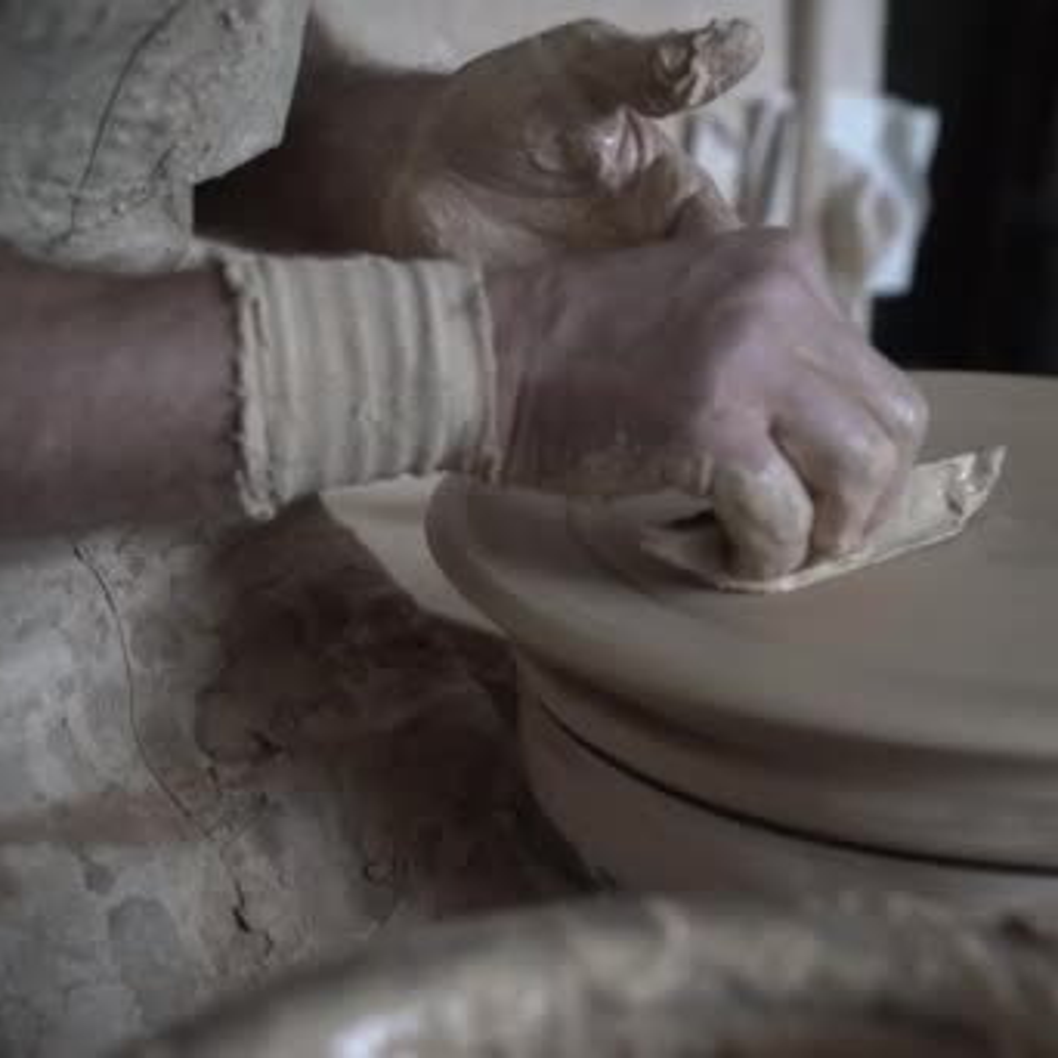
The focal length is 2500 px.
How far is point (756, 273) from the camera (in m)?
0.848
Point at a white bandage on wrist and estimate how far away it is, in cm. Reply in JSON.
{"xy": [357, 372], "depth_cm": 79.5}
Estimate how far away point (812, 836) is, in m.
0.823
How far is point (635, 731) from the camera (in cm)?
85.3
